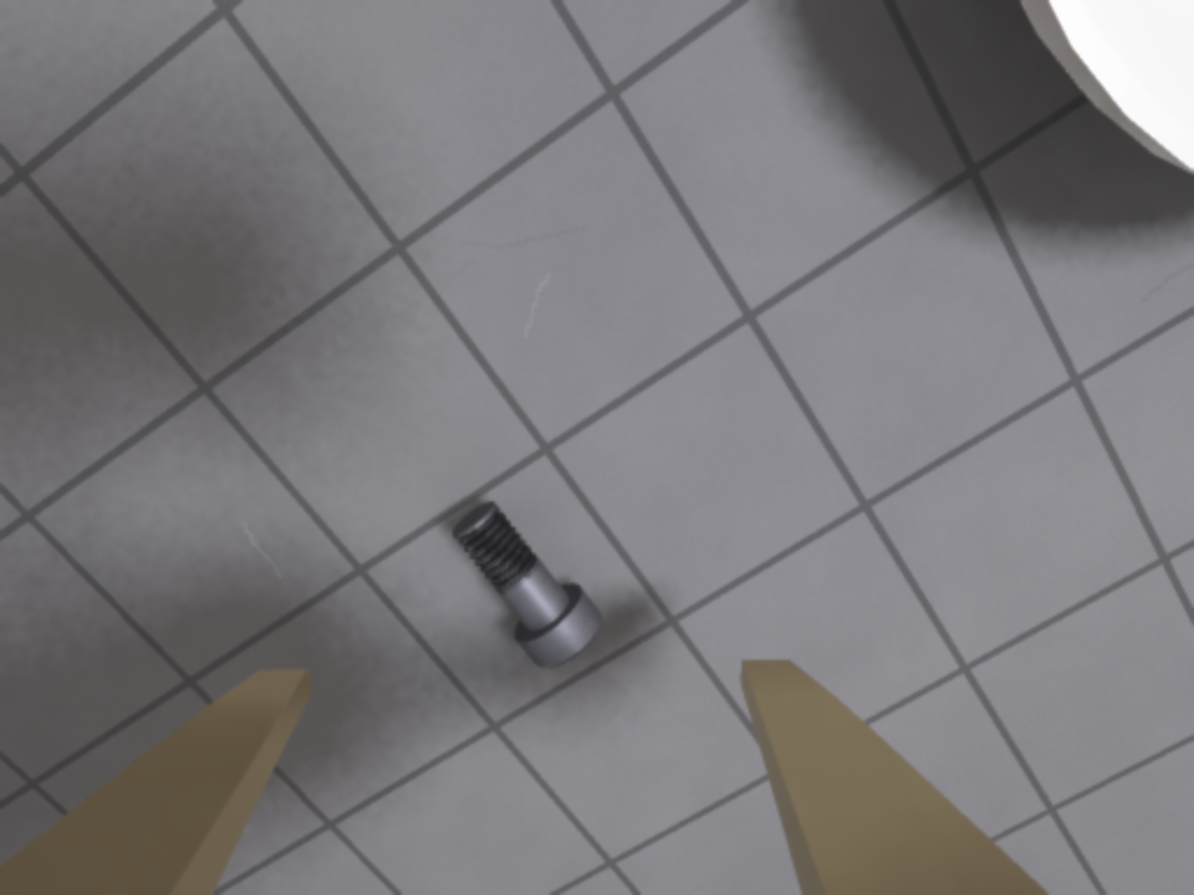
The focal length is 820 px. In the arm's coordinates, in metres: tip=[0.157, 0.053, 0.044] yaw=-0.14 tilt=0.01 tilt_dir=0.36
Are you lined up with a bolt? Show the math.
Bolt: at (530, 588)
Spot straight below the gripper: (533, 602)
Error right in the picture: about 0.000 m
Error up in the picture: about 0.003 m
Picture right, in the arm's axes = (cos(yaw), sin(yaw)) = (cos(-0.14), sin(-0.14)) = (0.990, -0.140)
Picture up, in the arm's axes = (-sin(yaw), cos(yaw)) = (0.140, 0.990)
Move = error right * picture right + error up * picture up = 0.000 * (0.990, -0.140) + 0.003 * (0.140, 0.990) = (0.000, 0.003) m
New position = tip + move = (0.157, 0.053) + (0.000, 0.003) = (0.157, 0.056) m
Distance to move = sqrt(0.000^2 + 0.003^2) = 0.003 m
Lined up (within 0.02 m)? 0.003 < 0.02, so yes
